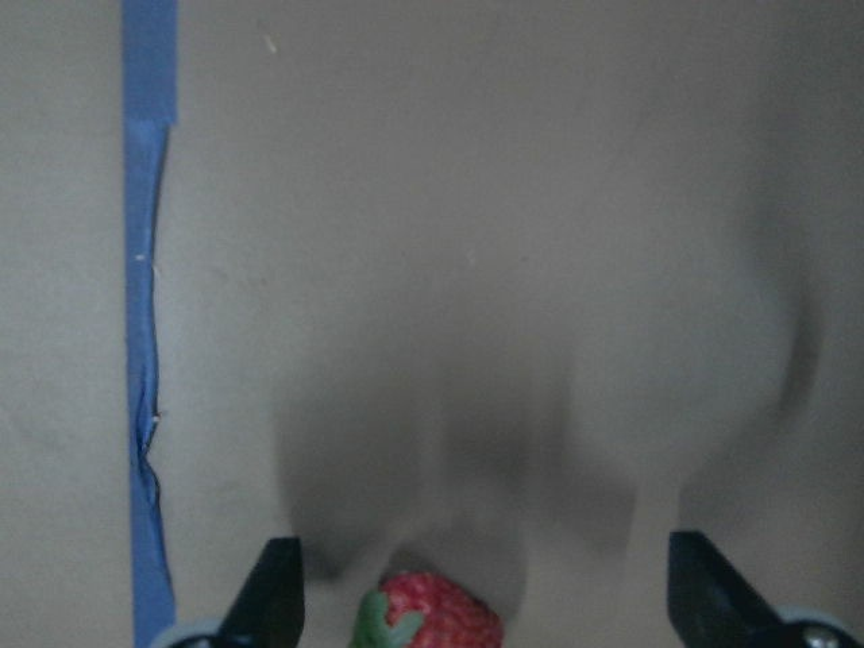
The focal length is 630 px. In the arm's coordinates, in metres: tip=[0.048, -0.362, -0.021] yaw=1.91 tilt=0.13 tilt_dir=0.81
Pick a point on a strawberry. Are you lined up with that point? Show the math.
Strawberry: pixel (419, 608)
Spot straight below the gripper: (481, 551)
Gap right in the picture ≈ -0.017 m
Gap up in the picture ≈ 0.004 m
Picture right, in the arm's axes = (cos(yaw), sin(yaw)) = (cos(1.91), sin(1.91)) = (-0.333, 0.943)
Picture up, in the arm's axes = (-sin(yaw), cos(yaw)) = (-0.943, -0.333)
Move = gap right × picture right + gap up × picture up = -0.017 × (-0.333, 0.943) + 0.004 × (-0.943, -0.333) = (0.002, -0.017) m
Target = tip + move = (0.048, -0.362) + (0.002, -0.017) = (0.050, -0.379) m
Length of the move = √(0.002² + (-0.017)²) = 0.017 m
Lined up (within 0.02 m)? 0.017 < 0.02, so yes
